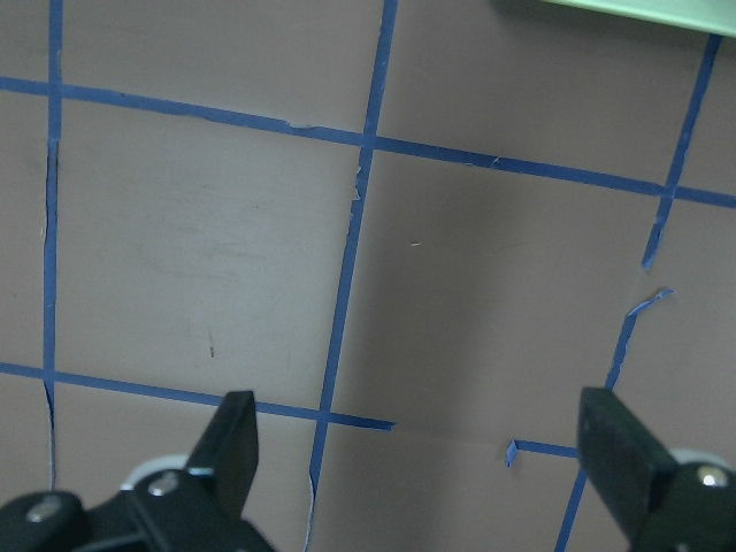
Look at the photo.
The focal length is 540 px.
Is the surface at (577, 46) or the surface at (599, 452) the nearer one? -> surface at (599, 452)
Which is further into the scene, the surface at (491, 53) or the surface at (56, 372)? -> surface at (56, 372)
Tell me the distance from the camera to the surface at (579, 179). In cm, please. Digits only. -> 41.8
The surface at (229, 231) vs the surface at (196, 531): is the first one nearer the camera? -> No
